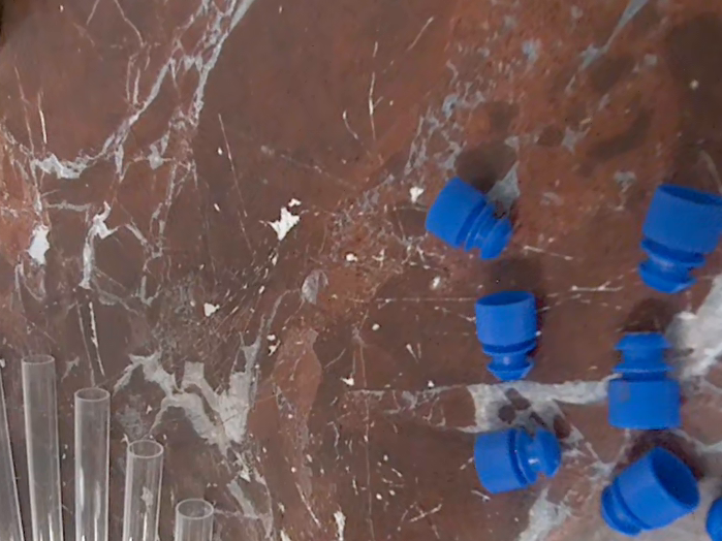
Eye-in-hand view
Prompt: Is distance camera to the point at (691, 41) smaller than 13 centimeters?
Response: No.

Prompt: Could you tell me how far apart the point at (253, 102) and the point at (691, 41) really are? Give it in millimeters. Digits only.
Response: 134

